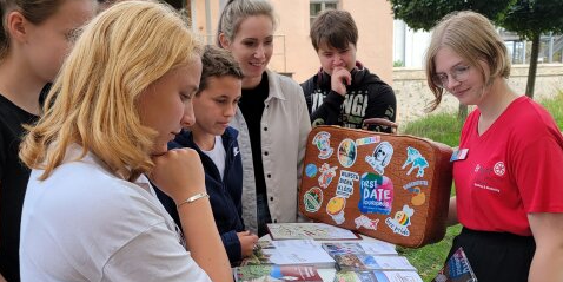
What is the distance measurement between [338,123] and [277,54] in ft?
42.4

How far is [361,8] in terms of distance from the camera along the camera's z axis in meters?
16.8

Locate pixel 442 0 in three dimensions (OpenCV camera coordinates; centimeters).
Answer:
(285, -248, 939)

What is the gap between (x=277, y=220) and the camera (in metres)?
2.36

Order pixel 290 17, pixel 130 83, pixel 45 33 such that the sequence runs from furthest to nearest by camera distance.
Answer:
pixel 290 17, pixel 45 33, pixel 130 83

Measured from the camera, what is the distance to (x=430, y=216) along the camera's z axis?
195 cm

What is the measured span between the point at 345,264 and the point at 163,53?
1.08 metres

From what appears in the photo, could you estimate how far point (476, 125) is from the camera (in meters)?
1.89

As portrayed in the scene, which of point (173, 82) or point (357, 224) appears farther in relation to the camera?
point (357, 224)

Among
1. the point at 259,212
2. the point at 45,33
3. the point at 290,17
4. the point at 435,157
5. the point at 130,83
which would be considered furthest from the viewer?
the point at 290,17

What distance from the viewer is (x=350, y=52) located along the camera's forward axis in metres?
3.04

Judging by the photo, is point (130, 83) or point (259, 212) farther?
point (259, 212)

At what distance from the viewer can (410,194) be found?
201 cm

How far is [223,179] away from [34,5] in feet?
3.10

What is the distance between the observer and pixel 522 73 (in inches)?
734

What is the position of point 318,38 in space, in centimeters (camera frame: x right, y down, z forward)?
(21, -59, 306)

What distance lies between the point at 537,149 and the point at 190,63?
3.58ft

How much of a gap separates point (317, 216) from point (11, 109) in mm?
1370

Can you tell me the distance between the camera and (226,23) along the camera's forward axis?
7.98 ft

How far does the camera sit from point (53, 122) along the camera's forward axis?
1.00 metres

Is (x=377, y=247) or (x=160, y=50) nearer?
(x=160, y=50)

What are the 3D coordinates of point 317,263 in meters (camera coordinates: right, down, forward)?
(0.12, 0.42, 1.78)

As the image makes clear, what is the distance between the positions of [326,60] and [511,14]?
866 centimetres
